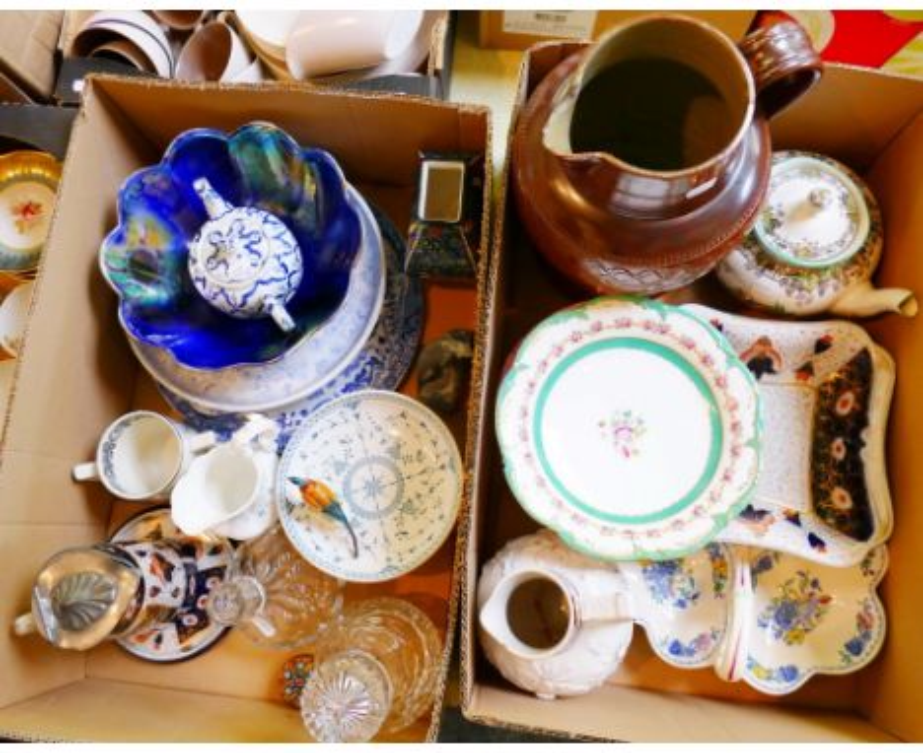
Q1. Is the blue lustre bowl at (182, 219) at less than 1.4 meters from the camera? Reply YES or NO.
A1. YES.

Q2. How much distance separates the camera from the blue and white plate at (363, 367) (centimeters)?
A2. 90.5 centimeters, roughly.

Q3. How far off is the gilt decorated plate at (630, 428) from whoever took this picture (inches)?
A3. 33.8 inches or so.

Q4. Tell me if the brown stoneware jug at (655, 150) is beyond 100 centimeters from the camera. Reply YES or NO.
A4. NO.

